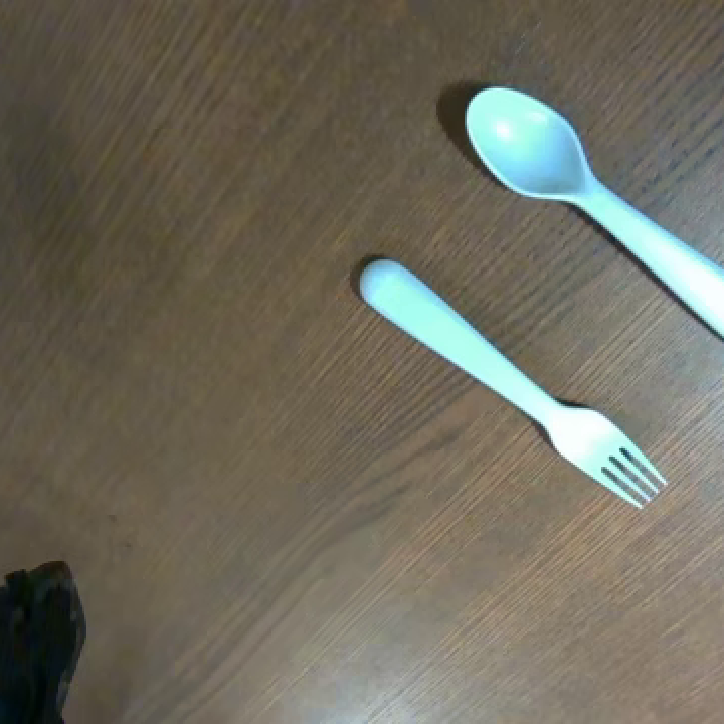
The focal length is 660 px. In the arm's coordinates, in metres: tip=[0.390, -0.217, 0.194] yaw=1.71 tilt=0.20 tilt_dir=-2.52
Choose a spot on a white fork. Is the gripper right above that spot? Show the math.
White fork: at (586, 435)
Going straight down, the gripper lands at: (440, 330)
Gap right in the picture ~ 0.066 m
Gap up in the picture ~ -0.047 m
Picture right, in the arm's axes = (cos(yaw), sin(yaw)) = (cos(1.71), sin(1.71)) = (-0.139, 0.990)
Picture up, in the arm's axes = (-sin(yaw), cos(yaw)) = (-0.990, -0.139)
Move = gap right * picture right + gap up * picture up = 0.066 * (-0.139, 0.990) + (-0.047) * (-0.990, -0.139) = (0.037, 0.072) m
Target = tip + move = (0.390, -0.217) + (0.037, 0.072) = (0.427, -0.145) m
Length of the move = sqrt(0.037**2 + 0.072**2) = 0.081 m
Lined up (within 0.02 m)? 0.081 >= 0.02, so no
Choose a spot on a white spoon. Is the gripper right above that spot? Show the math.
White spoon: at (523, 133)
Going straight down, the gripper lands at: (440, 330)
Gap right in the picture ~ 0.031 m
Gap up in the picture ~ 0.080 m
Picture right, in the arm's axes = (cos(yaw), sin(yaw)) = (cos(1.71), sin(1.71)) = (-0.139, 0.990)
Picture up, in the arm's axes = (-sin(yaw), cos(yaw)) = (-0.990, -0.139)
Move = gap right * picture right + gap up * picture up = 0.031 * (-0.139, 0.990) + 0.080 * (-0.990, -0.139) = (-0.084, 0.020) m
Target = tip + move = (0.390, -0.217) + (-0.084, 0.020) = (0.306, -0.197) m
Length of the move = sqrt((-0.084)**2 + 0.020**2) = 0.086 m
Lined up (within 0.02 m)? 0.086 >= 0.02, so no
